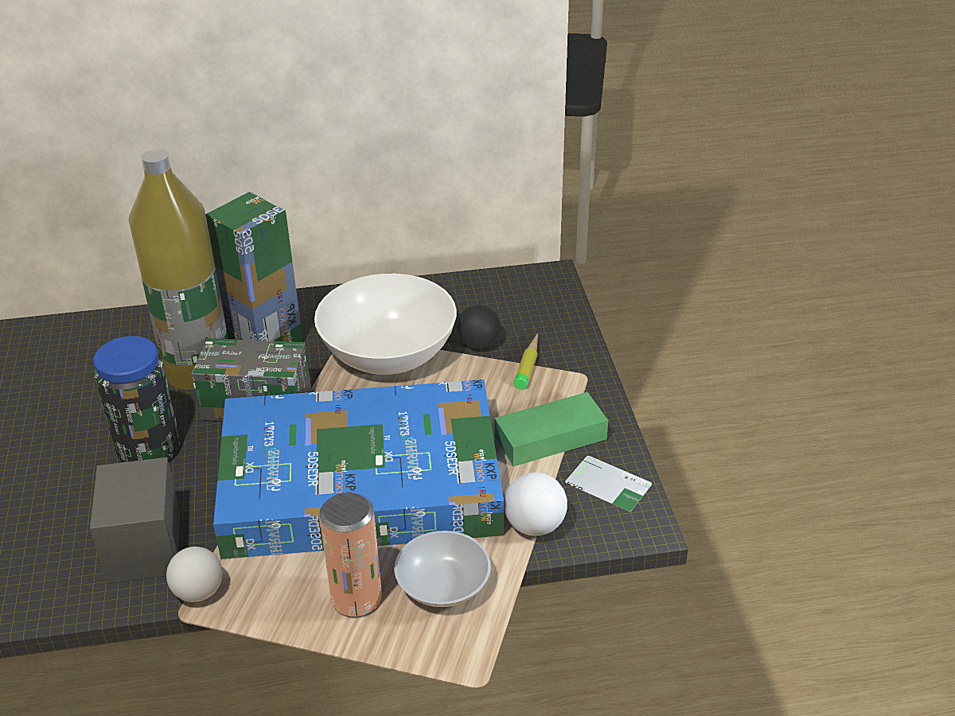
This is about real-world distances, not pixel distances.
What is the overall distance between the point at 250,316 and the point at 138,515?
1.149 feet

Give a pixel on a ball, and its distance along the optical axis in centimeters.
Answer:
(535, 503), 129.6 centimeters

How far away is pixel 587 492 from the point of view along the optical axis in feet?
4.569

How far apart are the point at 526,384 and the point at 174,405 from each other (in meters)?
0.439

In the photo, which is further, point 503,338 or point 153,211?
point 503,338

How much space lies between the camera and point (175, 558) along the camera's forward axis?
4.114 feet

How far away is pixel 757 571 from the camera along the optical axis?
2.391 m

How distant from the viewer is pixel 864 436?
2689 mm

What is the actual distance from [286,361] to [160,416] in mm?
162

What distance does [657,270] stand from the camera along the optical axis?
3196mm

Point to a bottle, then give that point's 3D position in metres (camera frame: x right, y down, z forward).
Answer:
(176,268), at (-0.352, -0.105, 1.430)

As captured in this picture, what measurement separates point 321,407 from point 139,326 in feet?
1.203

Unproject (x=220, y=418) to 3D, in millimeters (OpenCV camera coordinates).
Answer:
(-314, 74, 1492)

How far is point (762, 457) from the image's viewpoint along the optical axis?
264.0 cm

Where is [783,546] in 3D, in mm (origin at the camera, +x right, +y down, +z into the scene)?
(611, 377, 2440)

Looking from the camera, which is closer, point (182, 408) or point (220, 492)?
point (220, 492)

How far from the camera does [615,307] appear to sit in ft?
10.076

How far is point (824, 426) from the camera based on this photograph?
271.7cm

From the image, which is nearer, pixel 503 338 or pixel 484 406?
pixel 484 406
